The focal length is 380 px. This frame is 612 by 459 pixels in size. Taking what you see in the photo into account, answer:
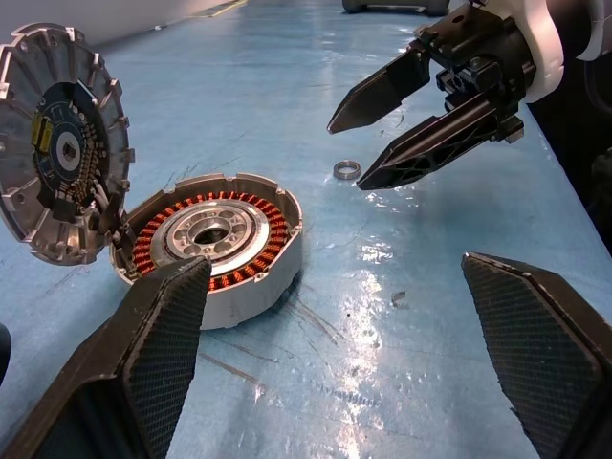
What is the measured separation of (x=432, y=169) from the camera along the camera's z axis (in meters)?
0.20

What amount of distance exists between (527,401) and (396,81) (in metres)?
0.21

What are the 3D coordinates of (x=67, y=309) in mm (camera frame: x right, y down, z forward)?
(-123, 40, 191)

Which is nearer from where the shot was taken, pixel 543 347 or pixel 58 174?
pixel 543 347

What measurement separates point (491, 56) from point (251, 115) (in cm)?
24.8

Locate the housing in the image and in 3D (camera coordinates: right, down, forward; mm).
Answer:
(211,244), at (-46, 6, 182)

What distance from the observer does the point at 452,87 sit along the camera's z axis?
21.5 centimetres

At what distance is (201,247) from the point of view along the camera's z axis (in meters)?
0.18

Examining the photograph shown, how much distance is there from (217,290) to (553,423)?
0.12 metres

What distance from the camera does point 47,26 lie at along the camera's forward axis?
131 millimetres

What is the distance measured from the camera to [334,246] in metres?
0.22

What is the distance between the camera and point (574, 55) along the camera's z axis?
7.61 inches

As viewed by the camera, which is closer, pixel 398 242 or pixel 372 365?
pixel 372 365

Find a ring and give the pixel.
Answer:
(346, 171)

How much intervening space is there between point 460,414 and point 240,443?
8.1cm

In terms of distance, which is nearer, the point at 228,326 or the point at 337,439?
the point at 337,439

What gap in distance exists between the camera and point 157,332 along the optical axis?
0.07 metres

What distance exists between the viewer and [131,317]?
69 mm

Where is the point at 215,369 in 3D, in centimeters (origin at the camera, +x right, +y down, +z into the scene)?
(-3.8, 5.8, 15.9)
